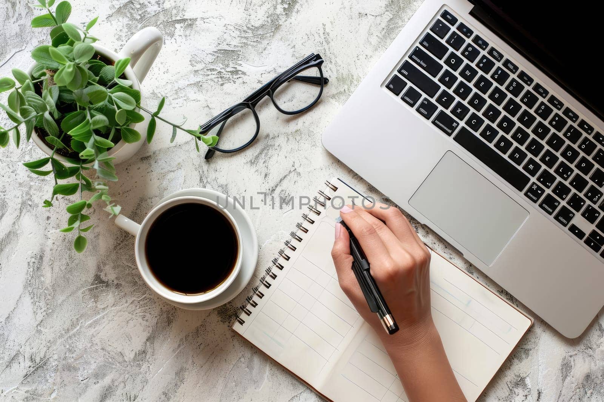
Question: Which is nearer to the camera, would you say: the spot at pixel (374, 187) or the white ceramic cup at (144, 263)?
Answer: the white ceramic cup at (144, 263)

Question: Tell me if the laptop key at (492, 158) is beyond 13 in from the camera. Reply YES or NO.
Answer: YES

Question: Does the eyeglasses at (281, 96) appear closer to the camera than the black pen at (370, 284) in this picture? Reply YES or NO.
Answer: NO

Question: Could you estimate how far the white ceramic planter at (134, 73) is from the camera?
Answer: 0.470 m

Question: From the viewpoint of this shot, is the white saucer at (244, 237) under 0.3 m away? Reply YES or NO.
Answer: NO

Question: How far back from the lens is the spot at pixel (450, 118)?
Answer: 0.521 m

